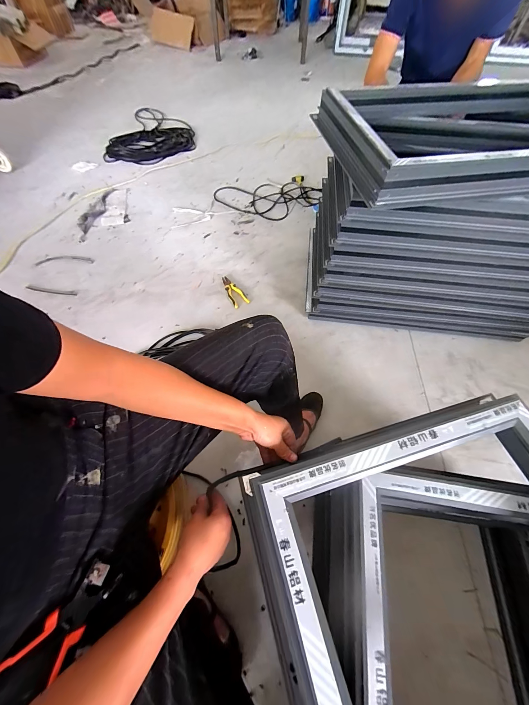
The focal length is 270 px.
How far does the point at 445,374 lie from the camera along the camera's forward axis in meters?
1.03

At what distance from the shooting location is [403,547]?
2.530 feet

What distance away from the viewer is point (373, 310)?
41.88 inches

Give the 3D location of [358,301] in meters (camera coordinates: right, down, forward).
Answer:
(0.359, -0.195, 1.023)

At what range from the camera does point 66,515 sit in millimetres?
318

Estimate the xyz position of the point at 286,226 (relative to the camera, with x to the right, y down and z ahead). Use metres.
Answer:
(0.124, -0.708, 1.509)

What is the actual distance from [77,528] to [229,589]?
61.1 cm

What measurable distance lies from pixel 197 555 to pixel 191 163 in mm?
2021

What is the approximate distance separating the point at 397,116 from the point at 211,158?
3.933ft

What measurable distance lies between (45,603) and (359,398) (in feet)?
3.03

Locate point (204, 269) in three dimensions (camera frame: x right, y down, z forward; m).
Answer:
(-0.291, -0.399, 1.298)

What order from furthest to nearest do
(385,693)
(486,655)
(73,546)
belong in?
1. (486,655)
2. (385,693)
3. (73,546)

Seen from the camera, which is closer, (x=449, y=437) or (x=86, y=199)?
(x=449, y=437)

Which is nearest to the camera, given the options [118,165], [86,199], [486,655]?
[486,655]

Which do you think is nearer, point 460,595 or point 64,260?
point 460,595

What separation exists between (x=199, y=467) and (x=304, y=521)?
0.35m

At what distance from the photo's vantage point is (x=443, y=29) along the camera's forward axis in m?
1.02

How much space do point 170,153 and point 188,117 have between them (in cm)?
45.6

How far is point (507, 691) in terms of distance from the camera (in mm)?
613

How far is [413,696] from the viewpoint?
0.59 meters

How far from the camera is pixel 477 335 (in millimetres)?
1096

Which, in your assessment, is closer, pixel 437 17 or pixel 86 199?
pixel 437 17

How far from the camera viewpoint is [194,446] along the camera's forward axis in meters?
0.48
